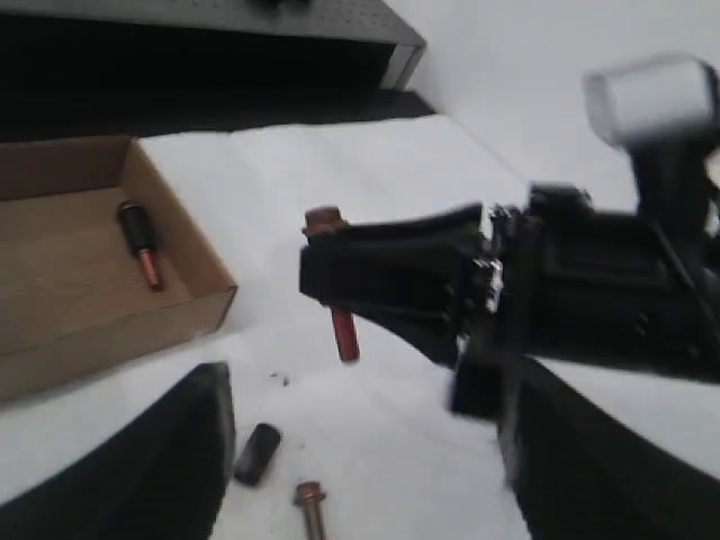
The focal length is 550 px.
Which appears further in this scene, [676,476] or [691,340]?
[691,340]

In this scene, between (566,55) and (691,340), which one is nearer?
(691,340)

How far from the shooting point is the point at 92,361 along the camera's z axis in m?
0.288

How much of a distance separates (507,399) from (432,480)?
0.244 m

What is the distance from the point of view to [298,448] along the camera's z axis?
0.308m

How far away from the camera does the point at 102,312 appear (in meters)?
0.318

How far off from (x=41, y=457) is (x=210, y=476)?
0.203 m

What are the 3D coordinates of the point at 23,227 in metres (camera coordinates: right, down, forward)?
(-0.202, -0.011, 0.335)

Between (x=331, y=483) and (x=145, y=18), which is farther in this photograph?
(x=145, y=18)

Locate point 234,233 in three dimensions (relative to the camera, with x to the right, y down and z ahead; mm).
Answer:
(-88, -9, 386)

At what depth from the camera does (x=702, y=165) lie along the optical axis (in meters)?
0.192

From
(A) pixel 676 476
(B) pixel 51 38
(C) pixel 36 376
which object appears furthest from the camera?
(B) pixel 51 38

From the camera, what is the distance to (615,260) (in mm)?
190

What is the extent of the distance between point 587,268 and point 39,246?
301 mm

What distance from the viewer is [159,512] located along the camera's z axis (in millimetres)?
81

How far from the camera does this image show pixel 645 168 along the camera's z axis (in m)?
0.196

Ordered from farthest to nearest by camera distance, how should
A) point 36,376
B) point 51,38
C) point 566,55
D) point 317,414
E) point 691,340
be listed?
point 566,55 > point 51,38 > point 317,414 > point 36,376 > point 691,340

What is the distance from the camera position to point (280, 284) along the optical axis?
0.374 metres

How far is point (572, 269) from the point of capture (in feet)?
0.614

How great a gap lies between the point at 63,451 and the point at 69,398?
0.026 metres

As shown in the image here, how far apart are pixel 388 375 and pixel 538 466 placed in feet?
0.892

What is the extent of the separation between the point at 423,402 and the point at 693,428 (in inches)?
9.83

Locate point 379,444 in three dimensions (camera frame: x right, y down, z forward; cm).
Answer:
(1.1, 11.9, 33.2)
